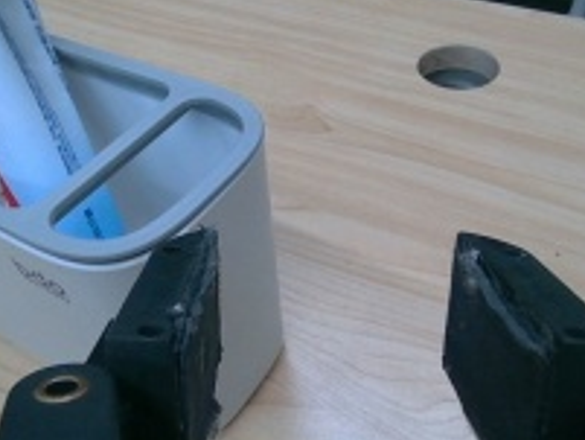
Q1. For this image, determine the depth of the surface at (406, 103).
A1. 37.7cm

Q2. What distance separates the grey three-slot plastic holder at pixel (50, 225) from the camera?
A2. 16.5cm

Q3. Is the separation between the surface at (231, 418) and the camera under 10cm? Write 1 for yes and 0 for no.
A3. 0

